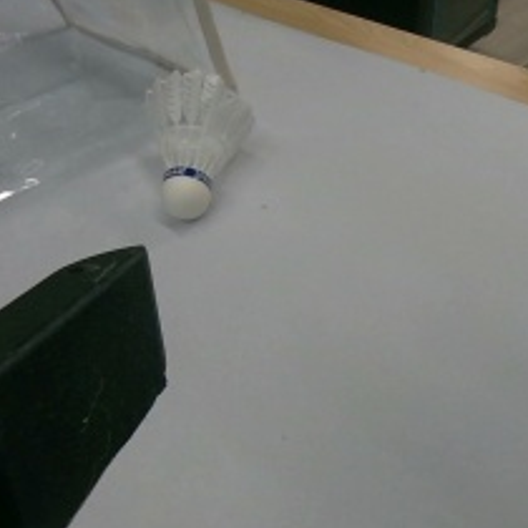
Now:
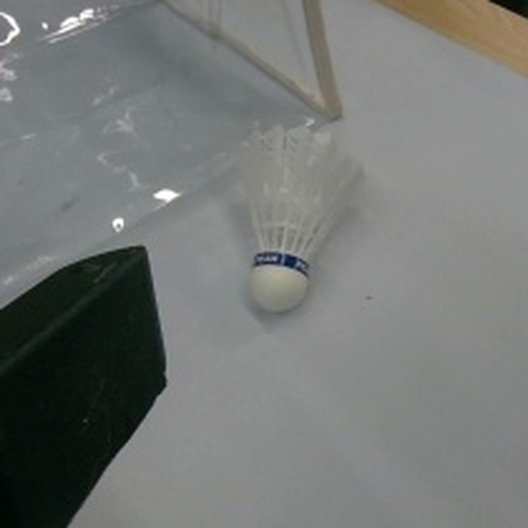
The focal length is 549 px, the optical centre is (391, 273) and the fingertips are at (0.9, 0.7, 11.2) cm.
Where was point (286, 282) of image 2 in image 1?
[191, 190]
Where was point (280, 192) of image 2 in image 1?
[181, 121]
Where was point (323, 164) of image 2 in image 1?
[216, 99]
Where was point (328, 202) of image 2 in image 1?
[224, 131]
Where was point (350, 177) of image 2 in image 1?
[242, 111]
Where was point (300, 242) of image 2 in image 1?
[202, 160]
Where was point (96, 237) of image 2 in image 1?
[19, 190]
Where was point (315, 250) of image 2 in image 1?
[216, 171]
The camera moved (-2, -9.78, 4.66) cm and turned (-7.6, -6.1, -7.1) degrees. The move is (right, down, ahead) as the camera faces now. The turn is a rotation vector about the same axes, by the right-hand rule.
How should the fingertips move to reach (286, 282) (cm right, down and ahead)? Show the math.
In image 1: (191, 190)
Lens distortion: small
Without the rotation = (191, 190) rotated by (7.6, 6.1, 7.1) degrees = (266, 97)
Parallax in y = 97 - 282 = -185 px
Pixels from centre = 97 - 273 = -176 px
Depth = (focal length * move down - pixels from centre * move ahead) / parallax = (549 * (-9.78) - (-176) * 4.66) / (-185) = (-5369.22 - (-820.16)) / (-185) = -4549.06 / (-185) = 24.6 cm
Right of the camera = (x - centre x) * depth / focal length = (286 - 391) * 24.6 / 549 = -4.7 cm
Down from the camera = (y - centre y) * depth / focal length = (282 - 273) * 24.6 / 549 = 0.4 cm
From the fingertips = (right, down, depth) - fingertips = (-4.7, 0.4, 24.6) - (0.9, 0.7, 11.2) = (-5.6, -0.3, 13.4) cm
Between the fingers? no
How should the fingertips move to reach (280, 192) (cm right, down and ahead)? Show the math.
In image 1: (181, 121)
Lens distortion: small
Without the rotation = (181, 121) rotated by (7.6, 6.1, 7.1) degrees = (262, 24)
Parallax in y = 24 - 192 = -168 px
Pixels from centre = 24 - 273 = -249 px
Depth = (focal length * move down - pixels from centre * move ahead) / parallax = (549 * (-9.78) - (-249) * 4.66) / (-168) = (-5369.22 - (-1160.34)) / (-168) = -4208.88 / (-168) = 25.1 cm
Right of the camera = (x - centre x) * depth / focal length = (280 - 391) * 25.1 / 549 = -5.1 cm
Down from the camera = (y - centre y) * depth / focal length = (192 - 273) * 25.1 / 549 = -3.7 cm
From the fingertips = (right, down, depth) - fingertips = (-5.1, -3.7, 25.1) - (0.9, 0.7, 11.2) = (-6.0, -4.4, 13.9) cm
Between the fingers? no
